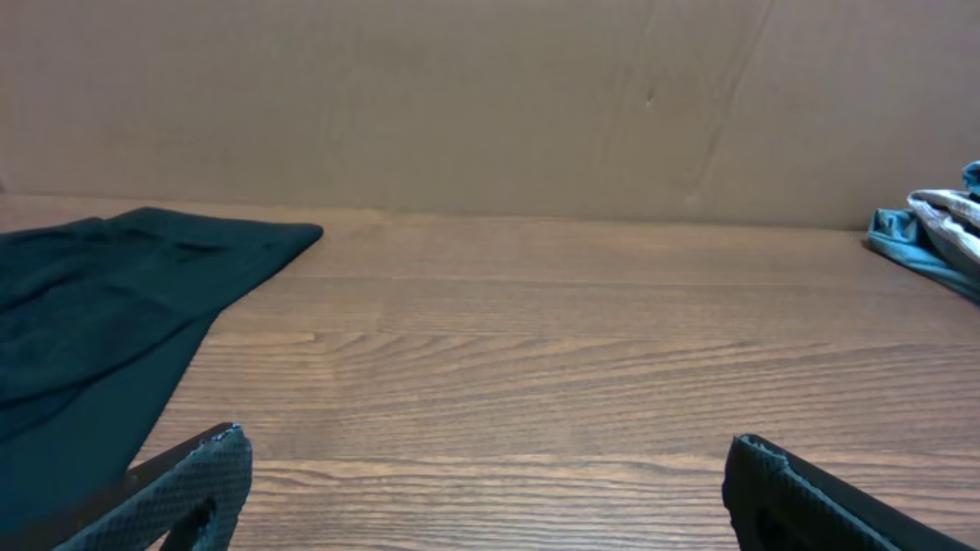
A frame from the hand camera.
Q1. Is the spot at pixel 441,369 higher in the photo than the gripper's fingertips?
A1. Yes.

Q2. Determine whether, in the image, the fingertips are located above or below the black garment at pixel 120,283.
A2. The fingertips appear below the black garment at pixel 120,283 in the image.

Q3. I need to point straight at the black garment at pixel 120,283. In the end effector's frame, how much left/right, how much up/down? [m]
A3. You'd move 0.305 m left and 0.111 m down.

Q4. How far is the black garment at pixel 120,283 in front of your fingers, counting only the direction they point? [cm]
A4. 28.8 cm.

